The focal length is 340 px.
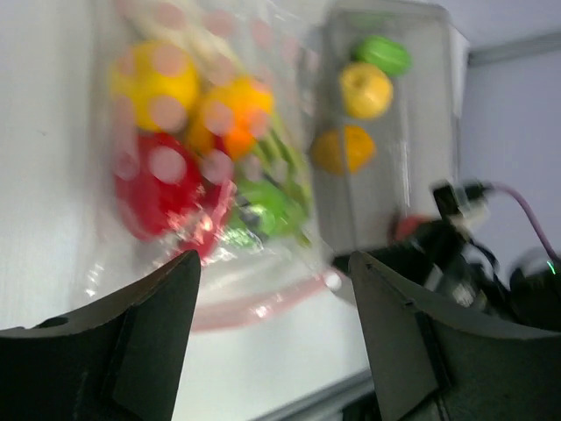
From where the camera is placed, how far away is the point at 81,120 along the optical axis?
0.965ft

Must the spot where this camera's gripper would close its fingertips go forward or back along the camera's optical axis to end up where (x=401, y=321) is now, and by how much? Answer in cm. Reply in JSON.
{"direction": "back", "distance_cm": 5.7}

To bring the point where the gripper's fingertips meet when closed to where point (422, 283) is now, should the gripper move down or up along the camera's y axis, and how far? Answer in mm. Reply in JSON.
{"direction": "down", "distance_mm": 47}

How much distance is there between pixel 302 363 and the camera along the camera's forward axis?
1.697 ft

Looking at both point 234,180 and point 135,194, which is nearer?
point 135,194

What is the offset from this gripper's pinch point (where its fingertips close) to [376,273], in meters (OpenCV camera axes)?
(0.034, 0.001, -0.033)

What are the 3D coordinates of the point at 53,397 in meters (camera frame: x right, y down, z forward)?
(-0.038, 0.031, 0.057)

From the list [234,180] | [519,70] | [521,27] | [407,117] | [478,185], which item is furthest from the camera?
[519,70]

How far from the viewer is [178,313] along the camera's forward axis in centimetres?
11.6

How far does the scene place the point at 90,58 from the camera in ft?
0.96

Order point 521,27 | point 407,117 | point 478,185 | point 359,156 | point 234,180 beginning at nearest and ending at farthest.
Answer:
point 234,180 < point 478,185 < point 359,156 < point 407,117 < point 521,27

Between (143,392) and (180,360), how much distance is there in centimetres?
3.3

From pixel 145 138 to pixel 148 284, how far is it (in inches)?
8.13

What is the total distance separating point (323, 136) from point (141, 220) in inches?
10.48

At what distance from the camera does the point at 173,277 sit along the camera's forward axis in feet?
0.36

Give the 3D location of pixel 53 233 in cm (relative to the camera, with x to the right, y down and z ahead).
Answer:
(-19.6, 1.7, 29.0)

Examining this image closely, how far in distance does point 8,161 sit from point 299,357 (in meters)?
0.43

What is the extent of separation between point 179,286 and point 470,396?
0.09 m

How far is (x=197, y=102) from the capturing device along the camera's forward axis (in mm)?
295

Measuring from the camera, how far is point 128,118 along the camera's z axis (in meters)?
0.28

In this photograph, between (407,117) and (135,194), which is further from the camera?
(407,117)

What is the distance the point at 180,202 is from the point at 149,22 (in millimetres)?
182

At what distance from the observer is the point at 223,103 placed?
29.6 centimetres

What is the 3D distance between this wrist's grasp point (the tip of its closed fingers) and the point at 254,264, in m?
0.29

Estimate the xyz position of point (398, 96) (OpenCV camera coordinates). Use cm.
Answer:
(20.5, -20.5, 59.7)

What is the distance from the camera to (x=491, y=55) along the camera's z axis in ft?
2.58
